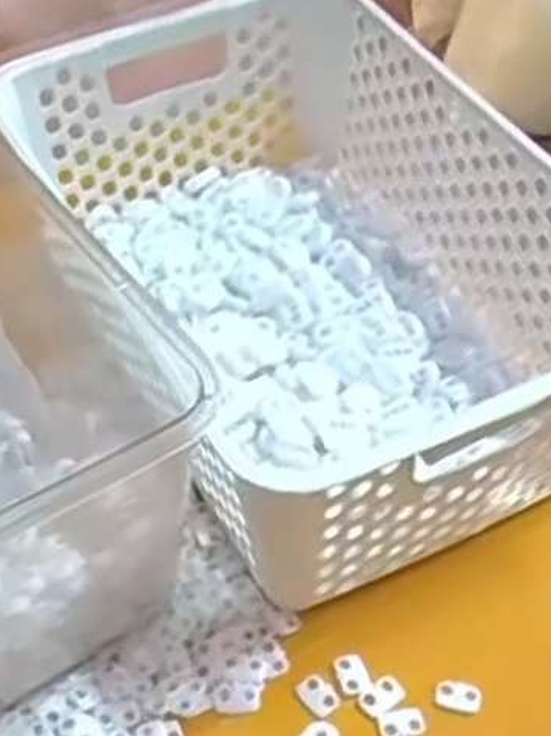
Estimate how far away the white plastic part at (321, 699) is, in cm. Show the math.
Edge pixels: (304, 678), (332, 714)
True span: about 1.9 cm
Span in the image = sqrt((332 - 304)^2 + (714 - 678)^2) = 46 px
Focal length: about 1130 px
Depth = focal length * true span / span in the image = 1130 * 1.9 / 46 = 46.7 cm
